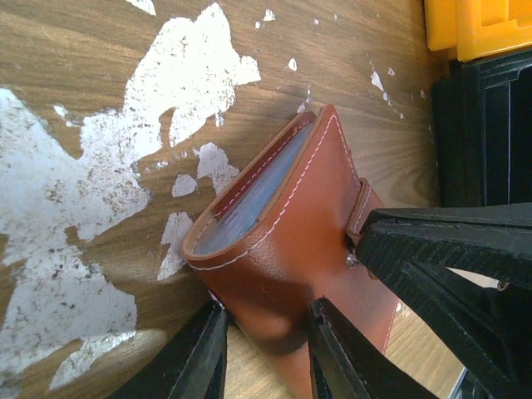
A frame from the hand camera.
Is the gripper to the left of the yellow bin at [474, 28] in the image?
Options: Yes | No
Yes
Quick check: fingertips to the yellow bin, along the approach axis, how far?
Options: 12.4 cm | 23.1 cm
12.4 cm
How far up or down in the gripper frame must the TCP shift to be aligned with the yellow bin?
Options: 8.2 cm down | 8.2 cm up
8.2 cm up
